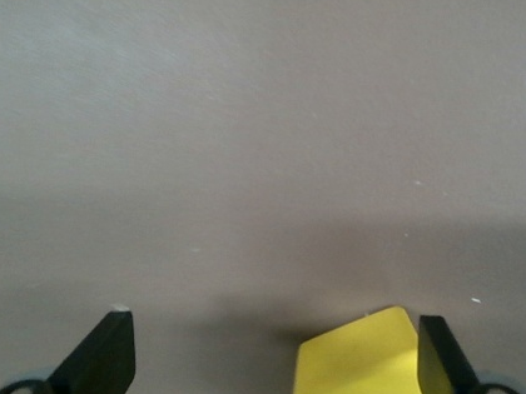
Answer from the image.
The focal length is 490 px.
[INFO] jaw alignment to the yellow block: 1.0 inches to the right / 0.8 inches down
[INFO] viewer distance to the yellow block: 6.3 inches
